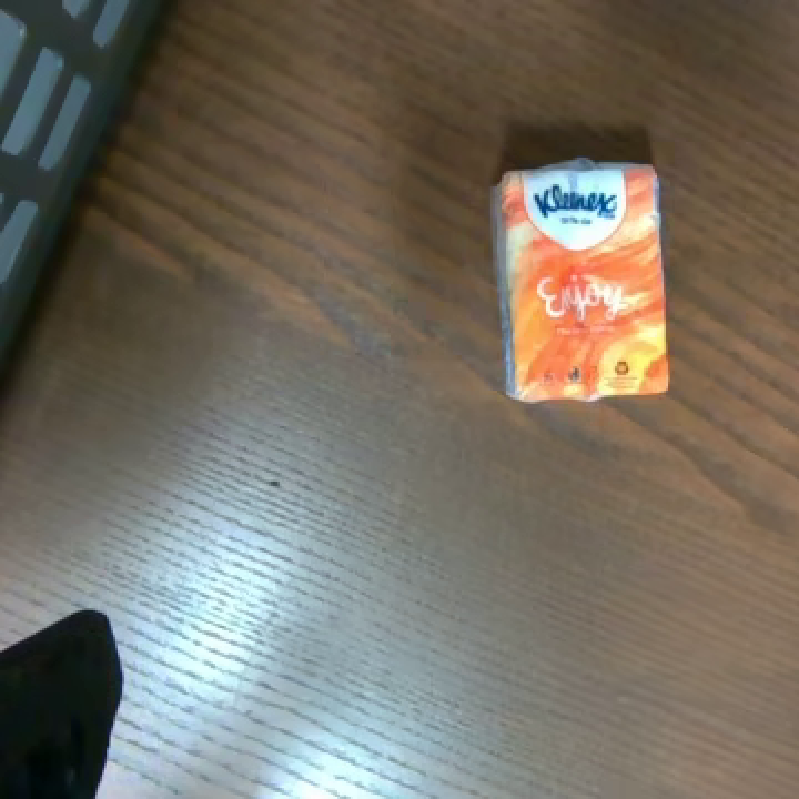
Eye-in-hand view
the orange Kleenex pack longest visible dimension: 0.075 metres.
the orange Kleenex pack width: 0.053 metres.
the orange Kleenex pack camera range: 0.229 metres.
